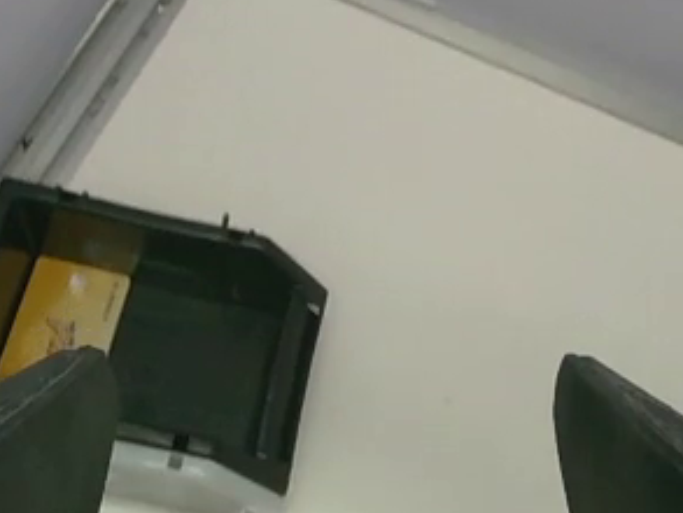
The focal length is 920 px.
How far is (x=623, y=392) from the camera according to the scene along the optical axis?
0.118 metres

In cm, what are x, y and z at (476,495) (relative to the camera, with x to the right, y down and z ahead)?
(7.7, 13.6, 51.5)

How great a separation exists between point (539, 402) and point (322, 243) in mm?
164

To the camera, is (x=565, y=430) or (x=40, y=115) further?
(x=40, y=115)

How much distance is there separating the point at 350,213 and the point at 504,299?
0.366ft

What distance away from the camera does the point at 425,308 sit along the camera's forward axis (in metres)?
0.562

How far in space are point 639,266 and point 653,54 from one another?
150 mm

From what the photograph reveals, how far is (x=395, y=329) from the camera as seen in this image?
55.3 cm

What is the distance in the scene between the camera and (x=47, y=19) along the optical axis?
1.867ft

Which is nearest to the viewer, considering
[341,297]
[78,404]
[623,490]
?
[623,490]

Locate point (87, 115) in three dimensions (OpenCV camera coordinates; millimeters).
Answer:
(-165, -92, 597)

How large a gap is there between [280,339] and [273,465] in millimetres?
69

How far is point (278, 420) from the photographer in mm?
487

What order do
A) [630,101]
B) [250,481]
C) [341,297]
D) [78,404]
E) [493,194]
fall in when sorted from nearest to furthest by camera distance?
[78,404] → [250,481] → [341,297] → [493,194] → [630,101]

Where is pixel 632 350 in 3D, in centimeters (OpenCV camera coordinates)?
(18.3, 5.9, 56.8)

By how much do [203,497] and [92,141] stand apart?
0.816 feet

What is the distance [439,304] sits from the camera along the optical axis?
56.4 centimetres

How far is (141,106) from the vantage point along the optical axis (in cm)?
59.8

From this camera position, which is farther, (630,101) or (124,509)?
(630,101)

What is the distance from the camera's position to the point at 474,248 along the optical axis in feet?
1.921

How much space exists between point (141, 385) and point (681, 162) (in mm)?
398

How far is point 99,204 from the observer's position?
481mm

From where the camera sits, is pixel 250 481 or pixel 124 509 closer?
pixel 250 481
